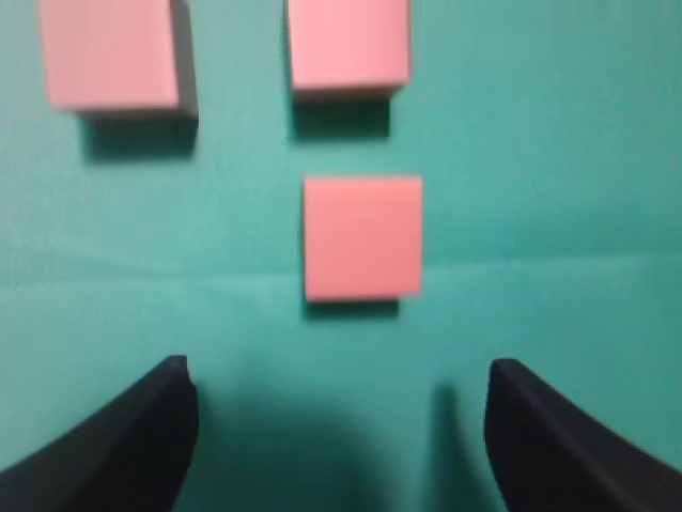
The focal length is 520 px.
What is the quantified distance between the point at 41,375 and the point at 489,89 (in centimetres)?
16.0

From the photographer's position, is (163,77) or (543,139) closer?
(163,77)

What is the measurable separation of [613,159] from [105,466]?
0.162 m

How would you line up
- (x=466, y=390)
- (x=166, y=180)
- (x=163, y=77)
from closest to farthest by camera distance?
(x=163, y=77)
(x=166, y=180)
(x=466, y=390)

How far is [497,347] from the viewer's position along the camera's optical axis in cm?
17.3

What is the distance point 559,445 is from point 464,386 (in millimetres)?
89

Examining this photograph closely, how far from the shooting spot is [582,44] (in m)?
0.160

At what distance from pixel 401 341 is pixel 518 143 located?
0.072 m

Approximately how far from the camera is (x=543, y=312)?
0.172 metres

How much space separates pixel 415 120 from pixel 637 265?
0.088m

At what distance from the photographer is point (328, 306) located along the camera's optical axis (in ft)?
0.541

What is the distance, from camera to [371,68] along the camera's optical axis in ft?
0.415

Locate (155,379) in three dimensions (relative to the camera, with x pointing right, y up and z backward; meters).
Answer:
(-0.036, -0.024, -0.103)

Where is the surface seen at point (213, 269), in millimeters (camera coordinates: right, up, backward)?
(-39, -4, -160)

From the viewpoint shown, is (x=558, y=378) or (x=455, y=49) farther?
(x=558, y=378)

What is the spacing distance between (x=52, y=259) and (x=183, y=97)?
0.064m

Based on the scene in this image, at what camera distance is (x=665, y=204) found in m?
0.170

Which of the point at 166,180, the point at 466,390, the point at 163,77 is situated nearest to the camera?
the point at 163,77

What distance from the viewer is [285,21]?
0.137 meters

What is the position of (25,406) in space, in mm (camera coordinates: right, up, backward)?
(-95, -45, -161)

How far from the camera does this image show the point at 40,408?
161 millimetres

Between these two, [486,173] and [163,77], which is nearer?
[163,77]

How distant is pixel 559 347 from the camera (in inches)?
6.89
